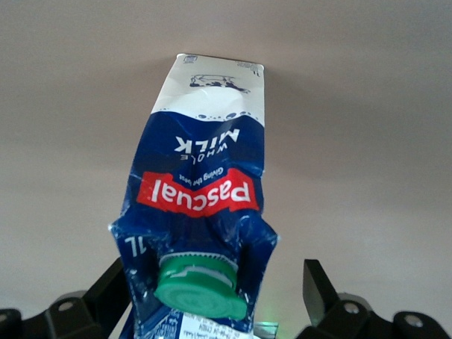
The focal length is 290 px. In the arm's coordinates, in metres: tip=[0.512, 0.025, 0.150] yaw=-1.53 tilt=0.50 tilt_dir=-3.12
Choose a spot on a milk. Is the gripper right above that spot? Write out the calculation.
Milk: pixel (201, 190)
Spot straight below the gripper: (229, 131)
Offset right in the picture ≈ -0.006 m
Offset up in the picture ≈ 0.060 m, after correcting for the viewing angle (in raw pixels, the point is below the landing spot)
Picture right, in the arm's axes = (cos(yaw), sin(yaw)) = (cos(-1.53), sin(-1.53)) = (0.041, -0.999)
Picture up, in the arm's axes = (-sin(yaw), cos(yaw)) = (0.999, 0.041)
Move = offset right * picture right + offset up * picture up = -0.006 * (0.041, -0.999) + 0.060 * (0.999, 0.041) = (0.060, 0.008) m
New position = tip + move = (0.512, 0.025) + (0.060, 0.008) = (0.572, 0.033) m
Length of the move = sqrt(0.060^2 + 0.008^2) = 0.061 m
Lined up (within 0.02 m)? 0.061 >= 0.02, so no
